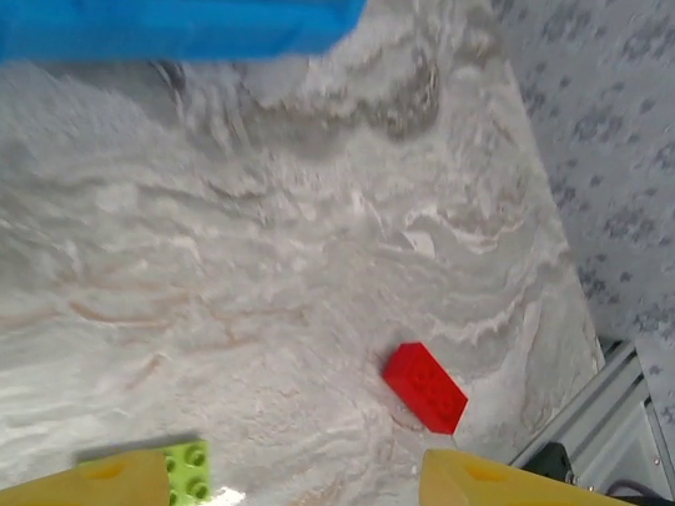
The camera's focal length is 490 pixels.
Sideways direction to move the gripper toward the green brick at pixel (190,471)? left
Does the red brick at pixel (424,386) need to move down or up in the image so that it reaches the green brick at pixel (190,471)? down
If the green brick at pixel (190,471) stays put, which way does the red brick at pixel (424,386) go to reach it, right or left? left
